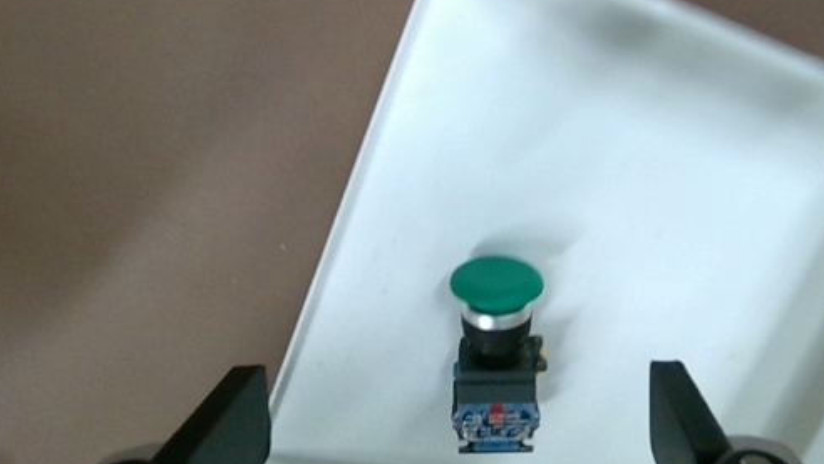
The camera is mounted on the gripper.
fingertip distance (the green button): 10 centimetres
